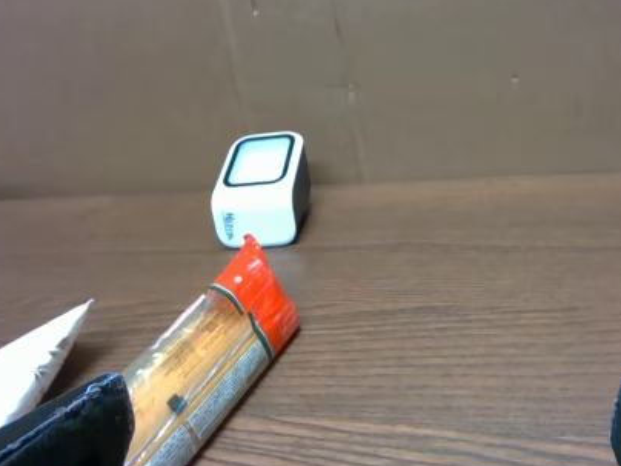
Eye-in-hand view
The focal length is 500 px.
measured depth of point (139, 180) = 79 cm
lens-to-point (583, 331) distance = 34 cm
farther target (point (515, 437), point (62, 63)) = Point (62, 63)
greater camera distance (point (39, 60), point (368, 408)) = Point (39, 60)
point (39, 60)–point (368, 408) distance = 69 cm
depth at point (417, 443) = 29 cm
